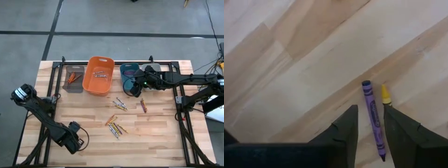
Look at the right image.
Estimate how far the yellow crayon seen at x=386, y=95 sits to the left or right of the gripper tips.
right: 1.6 cm
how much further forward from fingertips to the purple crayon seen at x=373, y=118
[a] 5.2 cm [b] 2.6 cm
b
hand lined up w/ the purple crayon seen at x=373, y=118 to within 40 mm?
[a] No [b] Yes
b
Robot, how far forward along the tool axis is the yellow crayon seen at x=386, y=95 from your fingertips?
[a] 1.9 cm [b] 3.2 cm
b
